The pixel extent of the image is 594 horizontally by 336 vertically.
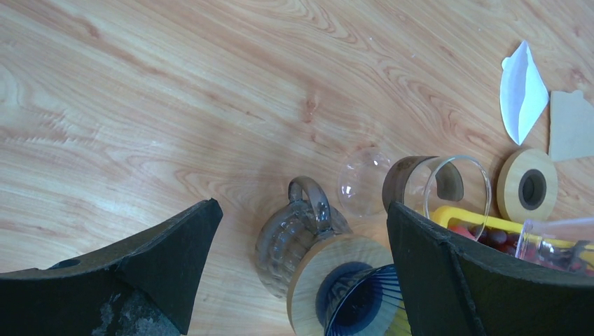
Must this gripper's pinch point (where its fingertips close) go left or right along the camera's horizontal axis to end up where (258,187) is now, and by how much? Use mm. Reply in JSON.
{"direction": "left", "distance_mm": 44}

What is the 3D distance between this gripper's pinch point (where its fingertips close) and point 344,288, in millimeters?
96

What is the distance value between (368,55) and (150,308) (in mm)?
346

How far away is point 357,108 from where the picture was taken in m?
0.36

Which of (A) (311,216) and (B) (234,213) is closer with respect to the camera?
(A) (311,216)

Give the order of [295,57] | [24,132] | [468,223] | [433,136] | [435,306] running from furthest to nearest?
[433,136]
[468,223]
[295,57]
[24,132]
[435,306]

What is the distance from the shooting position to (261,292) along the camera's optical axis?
0.33 metres

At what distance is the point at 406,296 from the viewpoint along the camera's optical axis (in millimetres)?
121

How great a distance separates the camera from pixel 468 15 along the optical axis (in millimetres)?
412

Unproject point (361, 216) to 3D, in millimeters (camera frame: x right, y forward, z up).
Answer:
(72, 366, -55)

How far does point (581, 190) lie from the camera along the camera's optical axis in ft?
1.73

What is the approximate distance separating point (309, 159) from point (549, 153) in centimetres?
42.0

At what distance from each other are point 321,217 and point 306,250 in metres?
0.03

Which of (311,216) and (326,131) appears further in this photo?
(326,131)

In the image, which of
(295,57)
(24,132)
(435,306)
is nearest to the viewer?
(435,306)

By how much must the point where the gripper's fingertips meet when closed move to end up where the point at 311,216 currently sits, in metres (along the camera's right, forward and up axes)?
(0.009, 0.114, -0.022)

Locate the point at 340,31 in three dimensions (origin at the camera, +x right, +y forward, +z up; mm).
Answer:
(44, 343, 158)

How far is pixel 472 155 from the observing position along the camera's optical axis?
0.43 metres

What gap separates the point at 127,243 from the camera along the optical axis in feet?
0.30

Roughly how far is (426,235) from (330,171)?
0.25 meters

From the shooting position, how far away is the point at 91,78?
260 mm

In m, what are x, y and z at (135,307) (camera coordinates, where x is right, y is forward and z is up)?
(-0.044, 0.079, -0.036)

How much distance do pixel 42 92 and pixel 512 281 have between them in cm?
33.0

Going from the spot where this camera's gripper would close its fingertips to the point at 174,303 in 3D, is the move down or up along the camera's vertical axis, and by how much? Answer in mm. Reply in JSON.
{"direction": "down", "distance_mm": 28}

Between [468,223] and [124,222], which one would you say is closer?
[124,222]

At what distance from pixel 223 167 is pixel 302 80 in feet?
0.42

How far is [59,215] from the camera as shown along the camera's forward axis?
25.6cm
